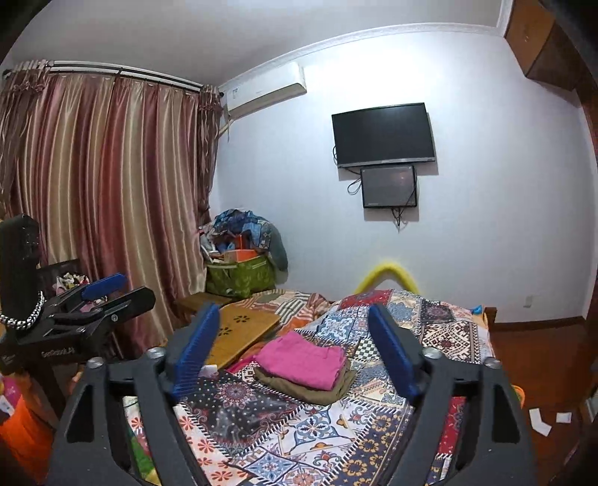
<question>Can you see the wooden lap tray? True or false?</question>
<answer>True.</answer>
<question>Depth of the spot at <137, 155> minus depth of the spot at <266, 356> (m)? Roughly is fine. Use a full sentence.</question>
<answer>Measured from the camera, the spot at <137, 155> sits behind the spot at <266, 356> by 0.9 m.</answer>
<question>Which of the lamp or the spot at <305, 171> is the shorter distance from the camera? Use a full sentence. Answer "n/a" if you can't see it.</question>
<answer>n/a</answer>
